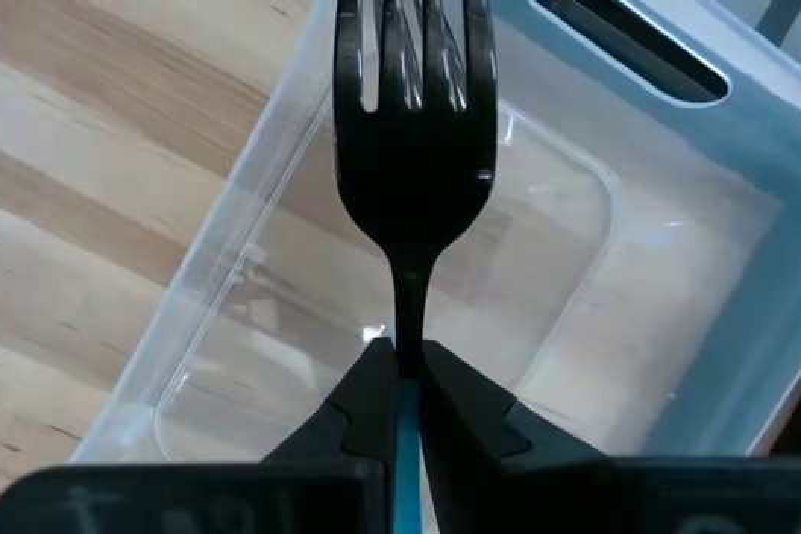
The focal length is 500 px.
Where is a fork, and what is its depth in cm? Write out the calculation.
Pixel: (413, 146)
Opposite edges: (339, 188), (490, 188)
Span in pixels = 490 - 339 = 151 px
Real span ≈ 2.9 cm
Distance = focal length * real span / span in pixels = 500 * 2.9 / 151 = 9.6 cm
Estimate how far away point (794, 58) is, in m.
0.185
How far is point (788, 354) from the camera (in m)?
0.185
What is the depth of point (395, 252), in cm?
9.6
